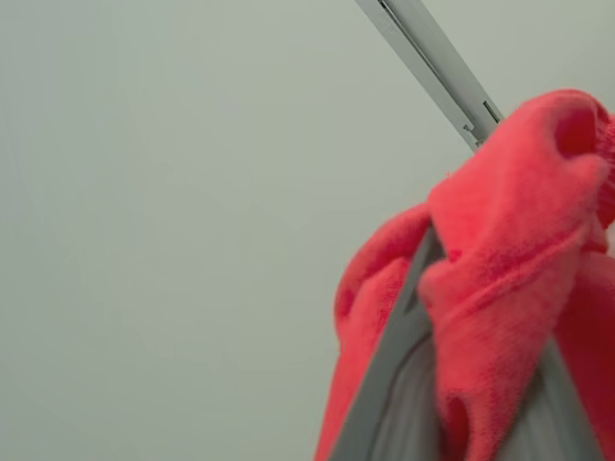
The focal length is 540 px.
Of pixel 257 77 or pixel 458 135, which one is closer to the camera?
pixel 257 77

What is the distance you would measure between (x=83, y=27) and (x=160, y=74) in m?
0.068

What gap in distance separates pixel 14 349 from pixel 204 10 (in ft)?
1.082

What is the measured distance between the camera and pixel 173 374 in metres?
0.513

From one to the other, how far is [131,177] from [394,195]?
0.268 meters

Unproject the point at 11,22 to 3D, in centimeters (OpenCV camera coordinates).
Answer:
(-22.7, -16.4, 47.8)

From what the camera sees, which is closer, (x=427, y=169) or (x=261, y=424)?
(x=261, y=424)

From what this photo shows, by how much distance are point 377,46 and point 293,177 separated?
0.194m

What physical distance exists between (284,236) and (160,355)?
0.495 feet

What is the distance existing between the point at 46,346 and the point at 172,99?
226 millimetres

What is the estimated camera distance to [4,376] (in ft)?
1.517

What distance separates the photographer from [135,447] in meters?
0.496

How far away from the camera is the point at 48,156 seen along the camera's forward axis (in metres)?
0.484

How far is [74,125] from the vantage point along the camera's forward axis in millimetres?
493

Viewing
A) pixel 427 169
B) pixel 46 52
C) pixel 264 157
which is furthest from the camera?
pixel 427 169

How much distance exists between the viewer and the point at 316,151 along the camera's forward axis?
1.920ft

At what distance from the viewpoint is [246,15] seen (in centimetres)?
56.5

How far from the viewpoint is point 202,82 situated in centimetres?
54.2

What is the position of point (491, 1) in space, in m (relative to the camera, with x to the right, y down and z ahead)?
(0.250, -0.319, 0.704)

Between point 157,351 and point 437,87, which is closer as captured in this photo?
point 157,351

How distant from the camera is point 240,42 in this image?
56.0cm

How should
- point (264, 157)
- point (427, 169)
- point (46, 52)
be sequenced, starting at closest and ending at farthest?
point (46, 52) < point (264, 157) < point (427, 169)

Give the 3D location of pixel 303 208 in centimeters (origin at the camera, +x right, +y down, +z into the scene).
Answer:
(-0.2, -2.2, 57.4)
